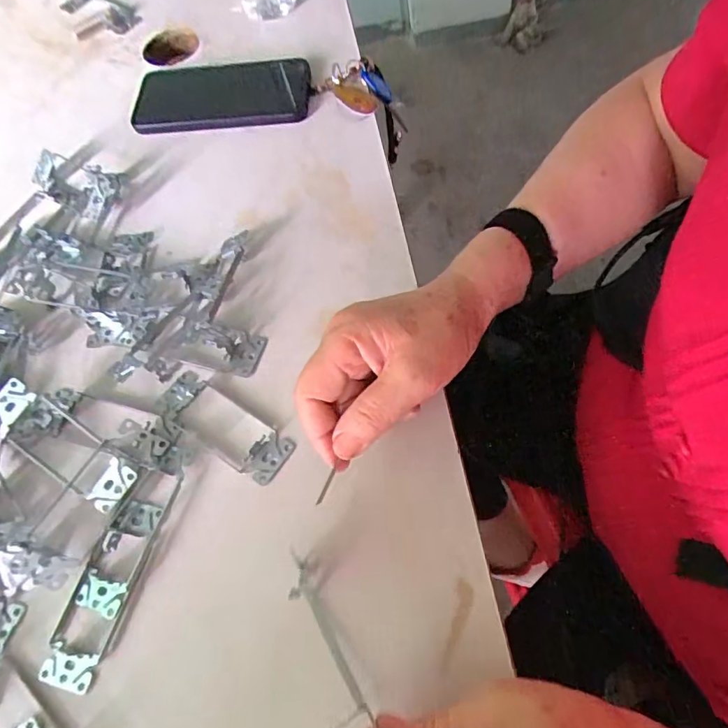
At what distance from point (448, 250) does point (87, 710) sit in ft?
4.418

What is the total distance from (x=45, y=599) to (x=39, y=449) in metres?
0.101

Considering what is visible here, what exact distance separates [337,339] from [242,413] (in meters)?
0.113

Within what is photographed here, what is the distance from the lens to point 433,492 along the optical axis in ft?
0.983

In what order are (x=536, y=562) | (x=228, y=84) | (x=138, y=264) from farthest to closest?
1. (x=536, y=562)
2. (x=228, y=84)
3. (x=138, y=264)

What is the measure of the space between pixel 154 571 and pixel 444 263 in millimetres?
1299

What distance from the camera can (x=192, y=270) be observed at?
0.419 meters

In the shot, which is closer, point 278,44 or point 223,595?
point 223,595

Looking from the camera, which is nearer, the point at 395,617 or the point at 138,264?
the point at 395,617

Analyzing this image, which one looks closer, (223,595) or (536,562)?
(223,595)

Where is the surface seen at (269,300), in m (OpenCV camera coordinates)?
(-0.071, -0.049, 0.395)

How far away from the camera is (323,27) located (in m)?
0.573

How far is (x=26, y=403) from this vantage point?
1.161 ft

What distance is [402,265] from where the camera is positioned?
0.390 m

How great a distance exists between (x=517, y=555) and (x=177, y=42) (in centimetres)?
75.8

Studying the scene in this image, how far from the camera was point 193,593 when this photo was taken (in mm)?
310

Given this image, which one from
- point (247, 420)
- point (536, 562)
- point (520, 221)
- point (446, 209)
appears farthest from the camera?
point (446, 209)

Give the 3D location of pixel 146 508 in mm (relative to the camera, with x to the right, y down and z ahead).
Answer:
(-139, 94, 339)

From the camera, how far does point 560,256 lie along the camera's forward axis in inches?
13.05

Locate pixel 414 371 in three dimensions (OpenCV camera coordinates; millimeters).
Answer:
(29, 4, 268)

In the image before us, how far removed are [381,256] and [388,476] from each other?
18.4cm

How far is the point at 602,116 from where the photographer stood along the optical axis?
1.077 ft

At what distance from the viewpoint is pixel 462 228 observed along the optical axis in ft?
4.717
